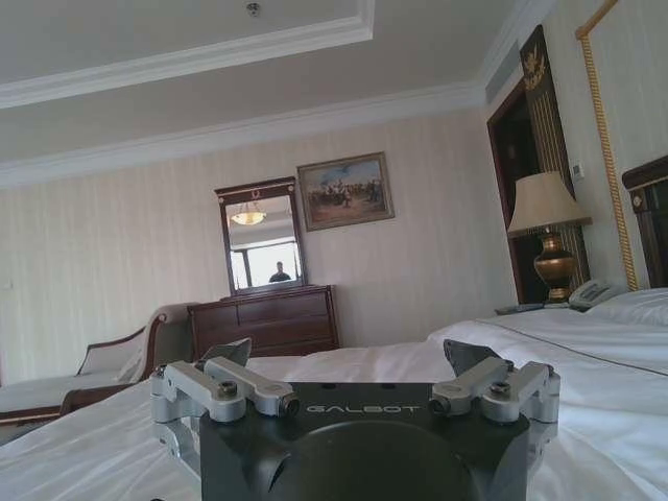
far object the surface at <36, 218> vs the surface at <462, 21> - The surface at <36, 218>
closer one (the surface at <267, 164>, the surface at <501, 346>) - The surface at <501, 346>
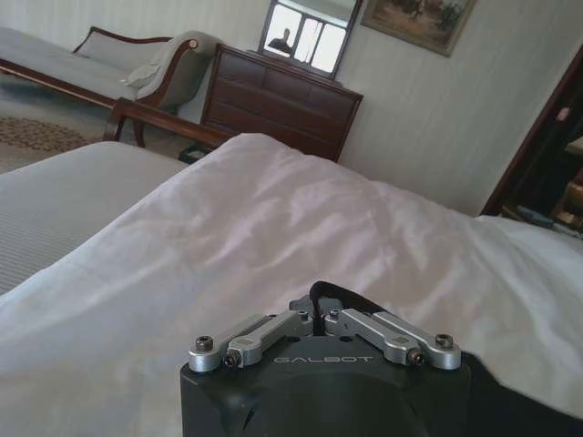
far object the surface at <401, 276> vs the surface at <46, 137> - The surface at <46, 137>
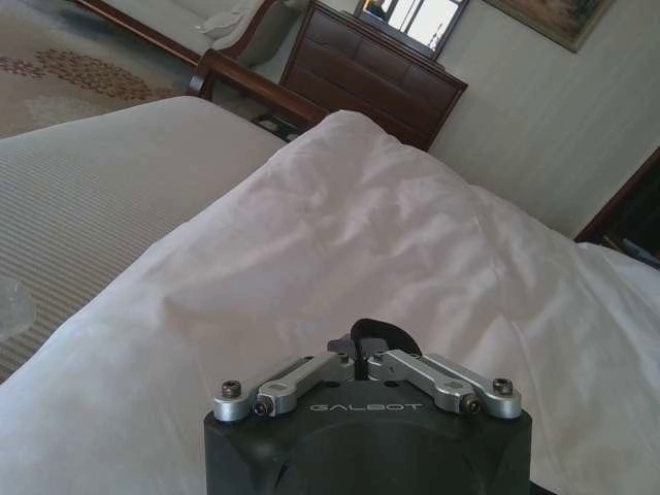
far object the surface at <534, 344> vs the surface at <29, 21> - The surface at <29, 21>
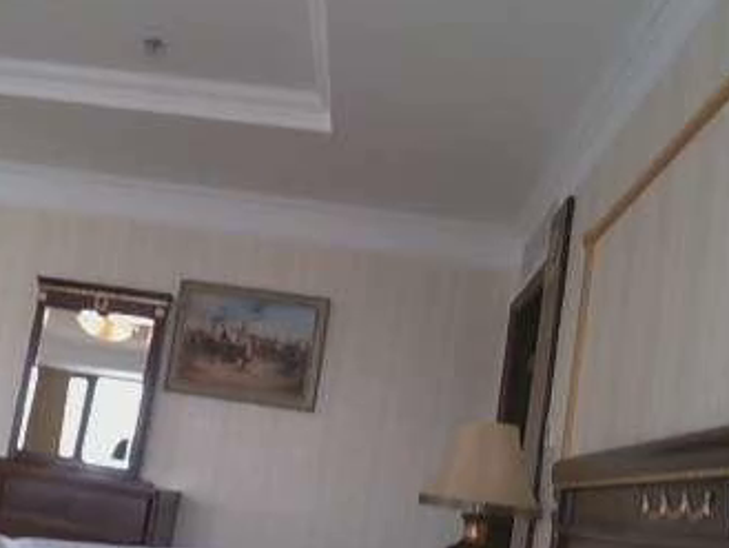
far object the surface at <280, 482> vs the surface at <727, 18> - The surface at <280, 482>
